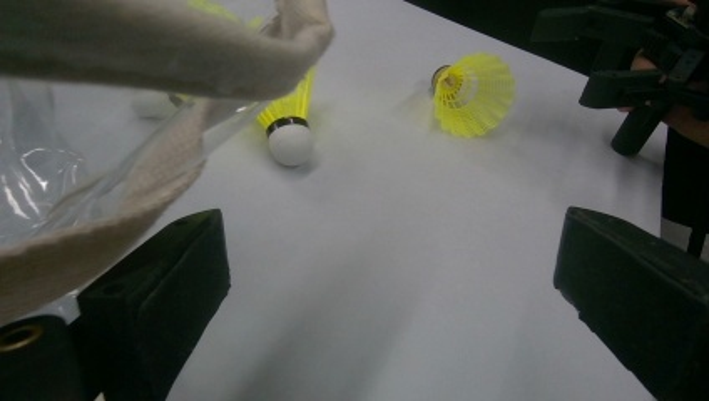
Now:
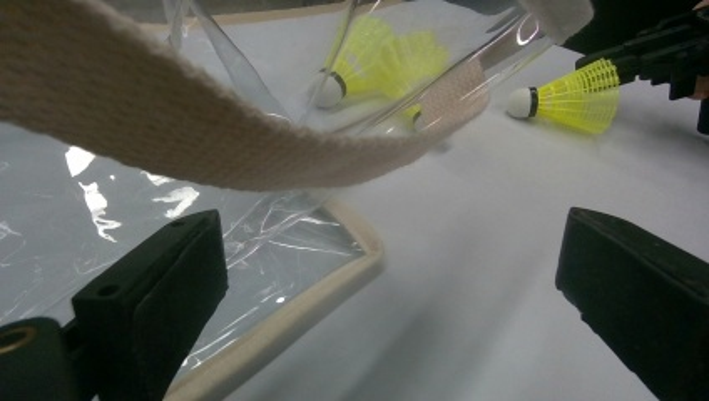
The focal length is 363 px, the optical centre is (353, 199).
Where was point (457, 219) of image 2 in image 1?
[303, 272]
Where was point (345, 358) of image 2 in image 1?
out of view
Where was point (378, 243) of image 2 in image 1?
hidden
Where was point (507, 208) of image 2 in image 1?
[372, 245]
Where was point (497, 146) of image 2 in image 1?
[375, 158]
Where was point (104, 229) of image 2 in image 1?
out of view
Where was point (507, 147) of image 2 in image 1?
[386, 159]
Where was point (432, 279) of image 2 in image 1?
[249, 376]
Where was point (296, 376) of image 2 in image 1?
out of view
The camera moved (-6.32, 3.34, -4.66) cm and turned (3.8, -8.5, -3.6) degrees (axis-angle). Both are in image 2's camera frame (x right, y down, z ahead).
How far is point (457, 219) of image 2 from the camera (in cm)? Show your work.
In image 1: (303, 272)
Lens distortion: small
Without the rotation = (303, 272) rotated by (-3.8, 8.5, 3.6) degrees = (352, 295)
Disparity in x = 352 − 457 = -105 px
Pixels from centre = 352 − 353 = -1 px
Depth = (focal length × move right − pixels from centre × move ahead) / disparity = (363 × (-6.32) − (-1) × (-4.66)) / (-105) = (-2294.16 − 4.66) / (-105) = -2298.82 / (-105) = 21.9 cm
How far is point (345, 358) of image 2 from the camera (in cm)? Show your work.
In image 1: out of view, so can't triangulate
Depth by eye ≈ 14.6 cm
